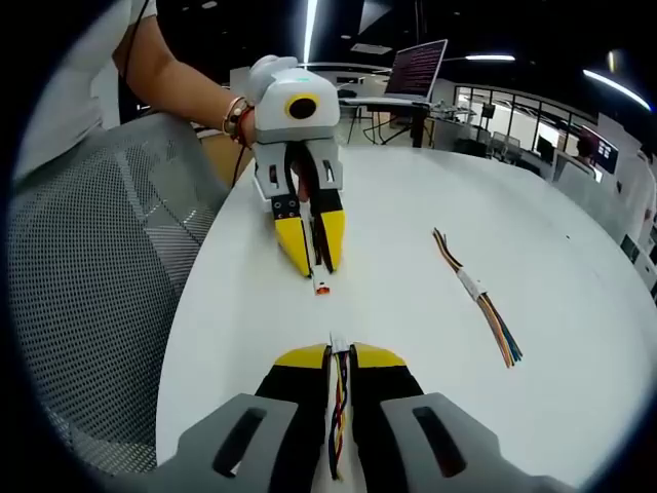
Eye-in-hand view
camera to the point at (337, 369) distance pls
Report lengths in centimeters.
11.9 centimeters

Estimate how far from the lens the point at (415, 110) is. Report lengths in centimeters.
50.0 centimeters

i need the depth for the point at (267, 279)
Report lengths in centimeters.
17.1 centimeters

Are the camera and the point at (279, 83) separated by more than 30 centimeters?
No

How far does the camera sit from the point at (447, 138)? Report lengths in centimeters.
363.1 centimeters

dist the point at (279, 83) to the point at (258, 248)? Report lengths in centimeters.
15.1 centimeters

